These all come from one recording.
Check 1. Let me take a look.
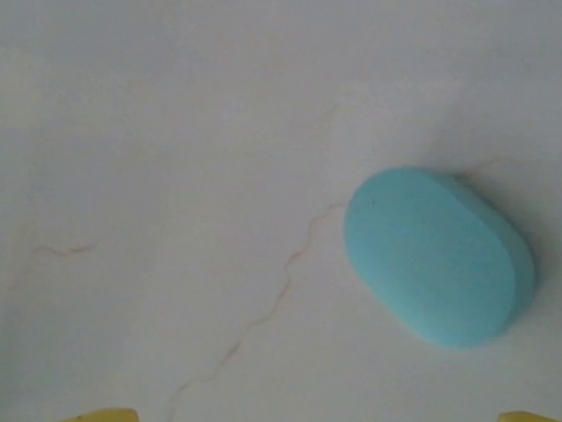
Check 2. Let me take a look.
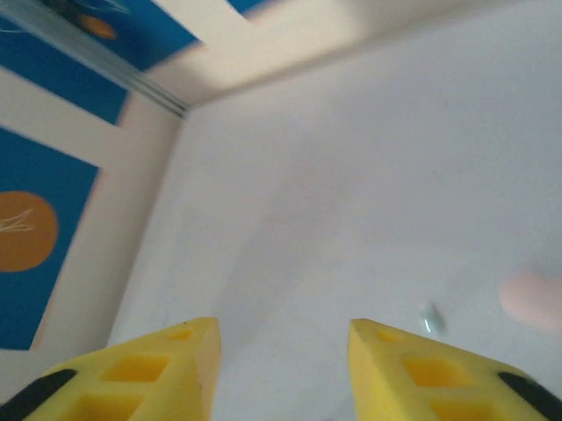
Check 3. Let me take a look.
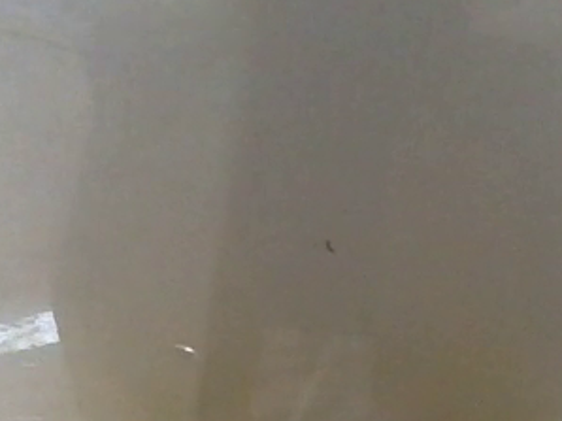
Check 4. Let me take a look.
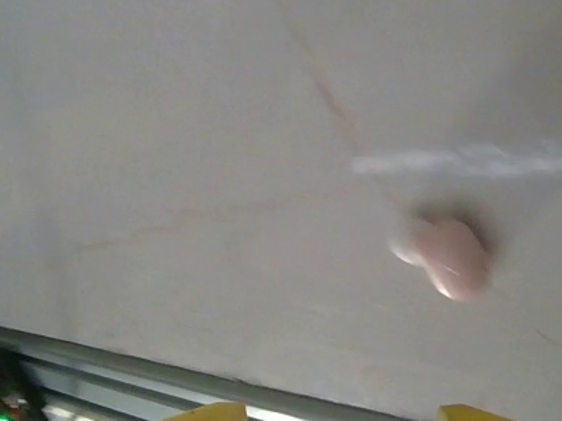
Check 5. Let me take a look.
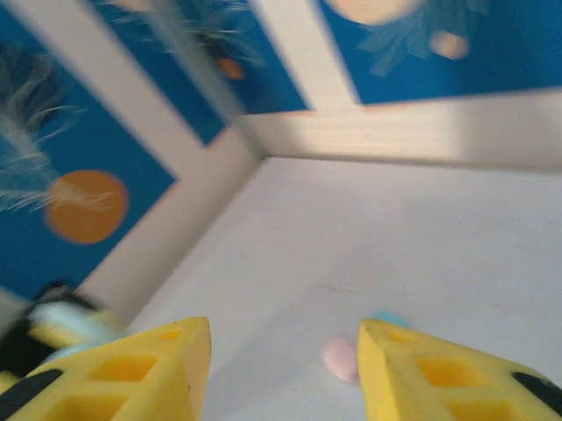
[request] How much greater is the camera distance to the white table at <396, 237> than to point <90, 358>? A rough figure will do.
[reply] 20in
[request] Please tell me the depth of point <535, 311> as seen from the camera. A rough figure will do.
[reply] 16in
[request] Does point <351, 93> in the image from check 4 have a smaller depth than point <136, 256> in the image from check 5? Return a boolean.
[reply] true
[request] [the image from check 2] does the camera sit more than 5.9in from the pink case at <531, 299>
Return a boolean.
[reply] true
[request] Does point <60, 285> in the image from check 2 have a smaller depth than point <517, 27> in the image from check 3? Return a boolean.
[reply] false
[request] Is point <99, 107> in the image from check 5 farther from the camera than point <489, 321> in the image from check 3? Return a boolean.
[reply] true
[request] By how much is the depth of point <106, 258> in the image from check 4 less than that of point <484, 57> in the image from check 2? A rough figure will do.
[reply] 6in
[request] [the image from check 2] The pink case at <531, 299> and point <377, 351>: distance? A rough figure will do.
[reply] 12in
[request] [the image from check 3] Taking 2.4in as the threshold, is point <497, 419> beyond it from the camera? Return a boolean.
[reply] true
